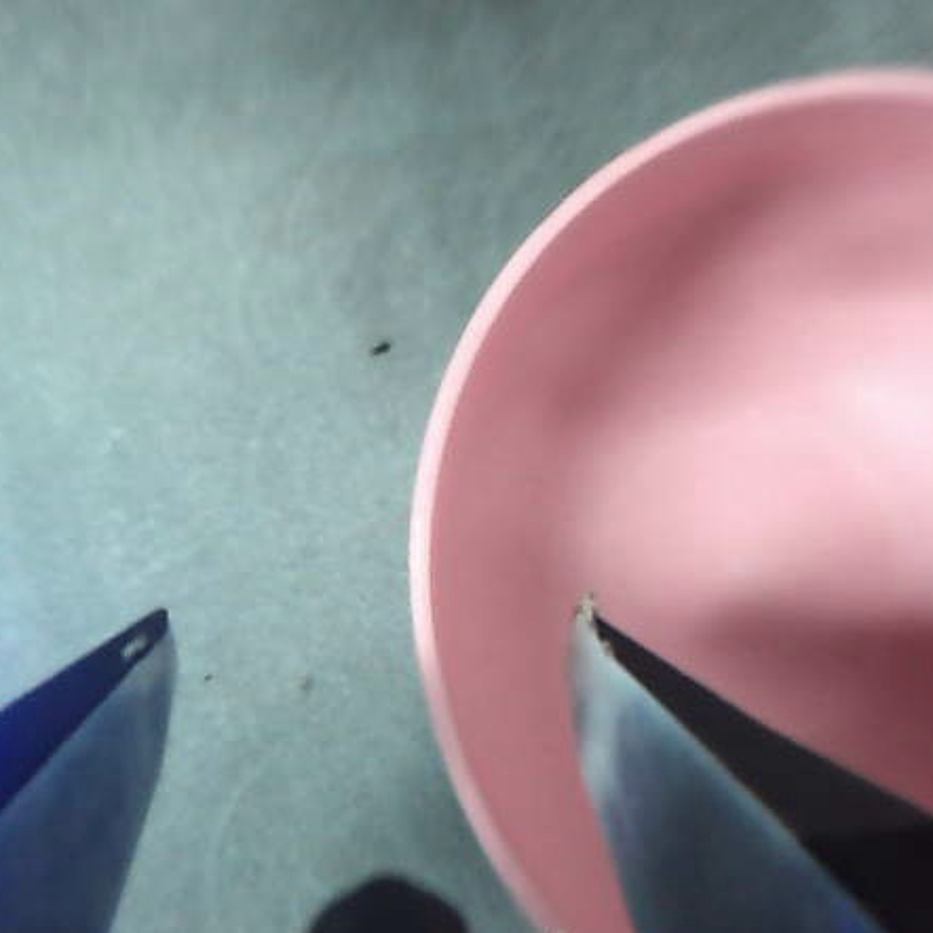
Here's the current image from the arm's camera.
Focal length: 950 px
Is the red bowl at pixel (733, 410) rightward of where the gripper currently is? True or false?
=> true
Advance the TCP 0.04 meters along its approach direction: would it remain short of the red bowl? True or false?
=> true
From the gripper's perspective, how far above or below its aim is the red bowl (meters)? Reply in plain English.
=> 0.006 meters up in the wrist view.
